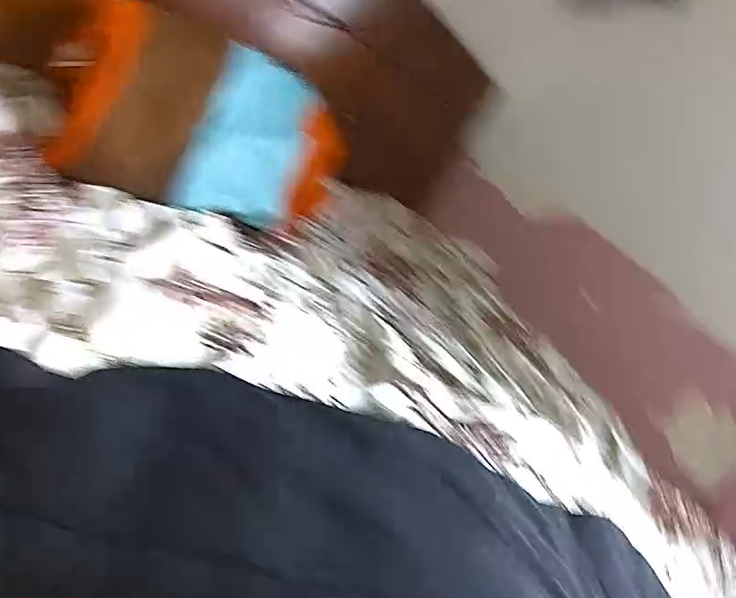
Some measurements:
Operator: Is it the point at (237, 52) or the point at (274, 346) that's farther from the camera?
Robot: point at (237, 52)
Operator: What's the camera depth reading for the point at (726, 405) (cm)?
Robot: 105.1
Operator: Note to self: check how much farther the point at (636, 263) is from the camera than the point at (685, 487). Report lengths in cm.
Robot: 17.1
